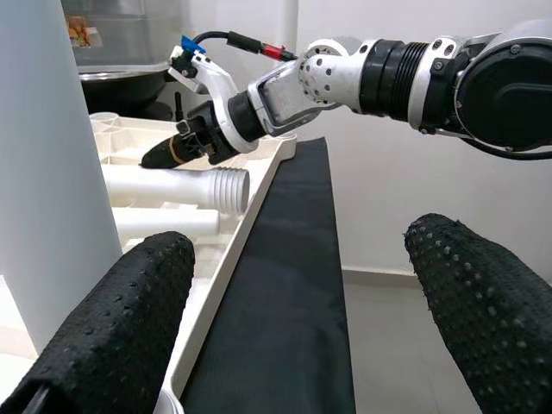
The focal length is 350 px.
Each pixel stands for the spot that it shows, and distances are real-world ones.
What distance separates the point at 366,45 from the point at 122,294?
0.879 ft

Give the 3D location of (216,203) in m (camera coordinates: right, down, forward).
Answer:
(-0.063, -0.003, 0.361)

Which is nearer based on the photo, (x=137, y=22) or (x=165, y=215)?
(x=165, y=215)

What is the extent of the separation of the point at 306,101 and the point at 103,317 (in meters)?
0.284

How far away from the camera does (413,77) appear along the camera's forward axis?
251 millimetres

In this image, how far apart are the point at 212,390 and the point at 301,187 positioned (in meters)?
0.311

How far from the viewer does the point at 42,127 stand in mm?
110

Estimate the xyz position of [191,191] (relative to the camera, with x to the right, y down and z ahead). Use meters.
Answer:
(-0.089, -0.014, 0.360)

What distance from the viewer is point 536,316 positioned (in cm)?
6.1

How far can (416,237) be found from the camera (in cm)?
9.7

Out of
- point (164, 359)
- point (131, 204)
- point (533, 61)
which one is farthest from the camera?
point (131, 204)

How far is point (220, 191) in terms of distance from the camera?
0.357m

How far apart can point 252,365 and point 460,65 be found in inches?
9.63

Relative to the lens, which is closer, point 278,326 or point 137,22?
point 278,326

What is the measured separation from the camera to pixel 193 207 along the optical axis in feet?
1.235

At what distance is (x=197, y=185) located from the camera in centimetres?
35.9

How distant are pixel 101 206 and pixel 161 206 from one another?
9.82 inches

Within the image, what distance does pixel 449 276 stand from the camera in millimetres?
79

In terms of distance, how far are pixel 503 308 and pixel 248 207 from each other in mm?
314

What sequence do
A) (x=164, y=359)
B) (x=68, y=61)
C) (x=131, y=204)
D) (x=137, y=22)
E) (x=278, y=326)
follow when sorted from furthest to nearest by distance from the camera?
(x=137, y=22)
(x=131, y=204)
(x=278, y=326)
(x=68, y=61)
(x=164, y=359)

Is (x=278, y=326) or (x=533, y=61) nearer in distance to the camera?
(x=533, y=61)

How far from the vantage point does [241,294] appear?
0.292 meters

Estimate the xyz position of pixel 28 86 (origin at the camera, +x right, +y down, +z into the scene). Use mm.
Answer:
(-75, -36, 105)
